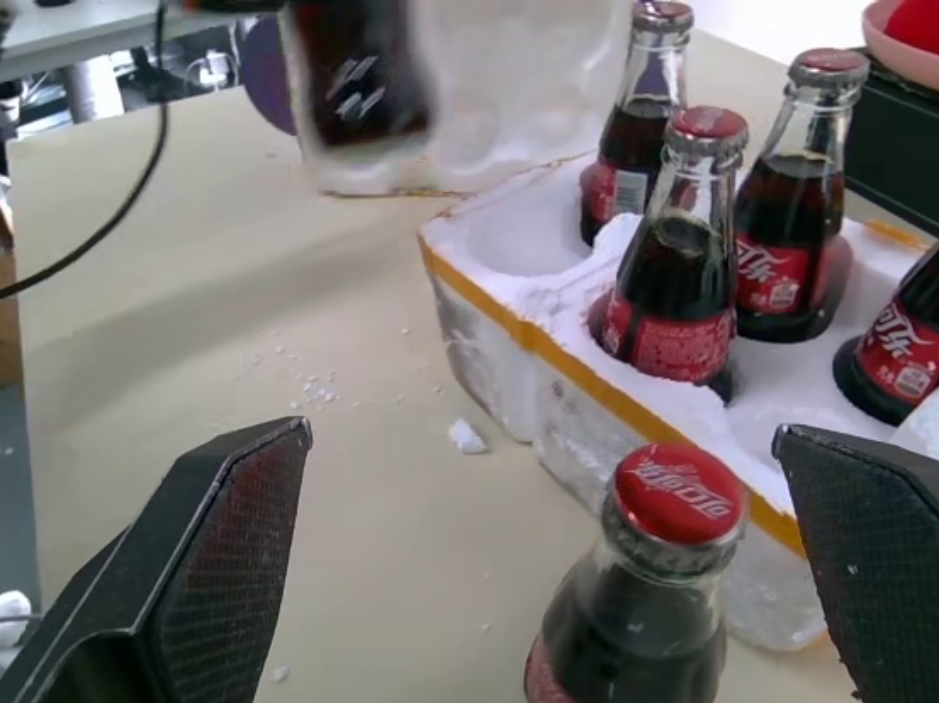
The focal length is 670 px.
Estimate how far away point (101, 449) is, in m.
0.388
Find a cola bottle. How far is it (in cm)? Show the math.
Position in the image: (795, 258)
Opposite edges: (784, 342), (810, 52)
Span in pixels = sqrt((810 - 784)**2 + (342 - 52)**2) = 291 px
Actual span ~ 11.8 cm
Depth = focal length * actual span / span in pixels = 670 * 11.8 / 291 = 27.2 cm
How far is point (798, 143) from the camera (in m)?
0.265
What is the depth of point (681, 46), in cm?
31.6
